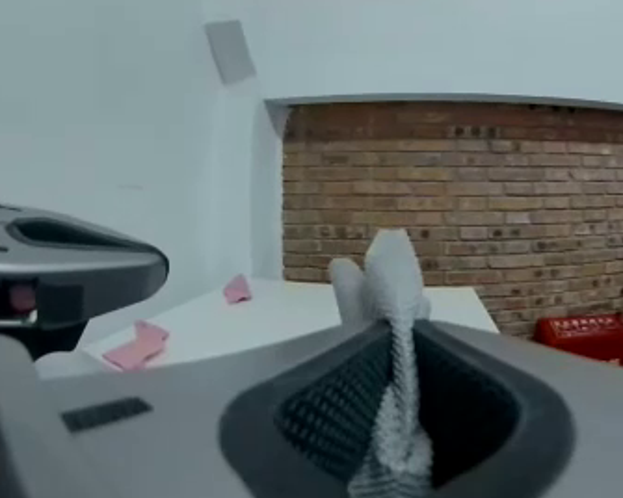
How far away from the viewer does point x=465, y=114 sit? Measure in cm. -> 88.4 centimetres.
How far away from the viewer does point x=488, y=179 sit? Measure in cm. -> 90.0 centimetres.
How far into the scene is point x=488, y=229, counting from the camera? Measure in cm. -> 93.4 centimetres.
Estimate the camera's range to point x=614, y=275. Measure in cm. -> 76.8 centimetres.
